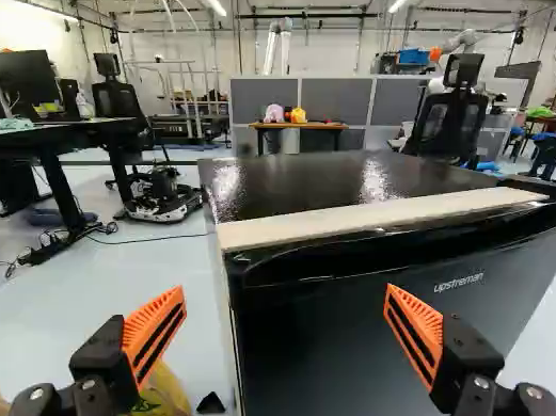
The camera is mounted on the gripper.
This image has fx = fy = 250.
Q: depth from camera for the yellow bag at x=157, y=412
A: 63 centimetres
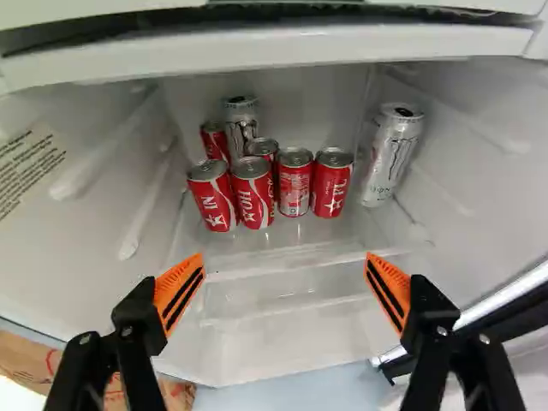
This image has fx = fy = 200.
Q: depth from camera for the white ledge at x=282, y=49
A: 12 centimetres
